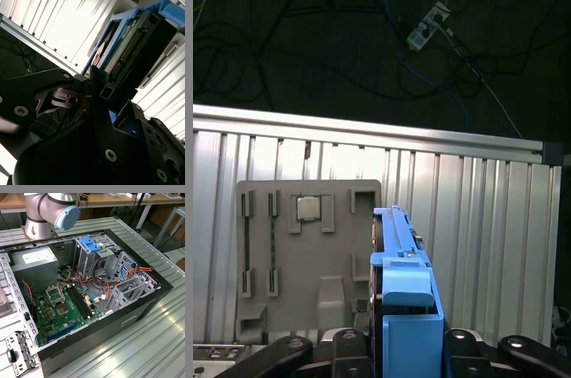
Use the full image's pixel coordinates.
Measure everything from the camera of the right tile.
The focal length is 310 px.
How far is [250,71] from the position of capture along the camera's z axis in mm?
1255

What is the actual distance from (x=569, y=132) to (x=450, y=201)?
1.268m

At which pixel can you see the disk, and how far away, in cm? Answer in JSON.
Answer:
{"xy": [405, 268], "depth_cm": 11.2}

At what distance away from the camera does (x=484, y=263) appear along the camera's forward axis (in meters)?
0.496

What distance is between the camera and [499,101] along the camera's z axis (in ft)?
4.606

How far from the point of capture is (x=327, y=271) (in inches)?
17.80

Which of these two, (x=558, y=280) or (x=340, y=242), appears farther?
(x=558, y=280)

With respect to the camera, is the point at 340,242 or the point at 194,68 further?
the point at 194,68

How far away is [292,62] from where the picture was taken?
1278 millimetres

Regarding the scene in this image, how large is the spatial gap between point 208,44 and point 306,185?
1136mm

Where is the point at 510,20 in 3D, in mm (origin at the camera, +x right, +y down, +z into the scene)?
(588, -767, 1417)

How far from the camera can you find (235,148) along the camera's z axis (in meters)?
0.449

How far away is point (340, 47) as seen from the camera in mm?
1306

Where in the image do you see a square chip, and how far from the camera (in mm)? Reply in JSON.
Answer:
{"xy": [307, 208], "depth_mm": 444}

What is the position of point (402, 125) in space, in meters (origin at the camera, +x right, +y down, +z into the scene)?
(0.090, -0.271, 1.341)

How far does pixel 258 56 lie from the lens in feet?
4.136

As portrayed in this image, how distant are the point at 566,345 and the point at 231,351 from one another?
1550 millimetres

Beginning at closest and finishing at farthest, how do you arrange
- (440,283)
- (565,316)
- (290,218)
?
(290,218), (440,283), (565,316)

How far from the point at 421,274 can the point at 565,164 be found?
53.67 inches
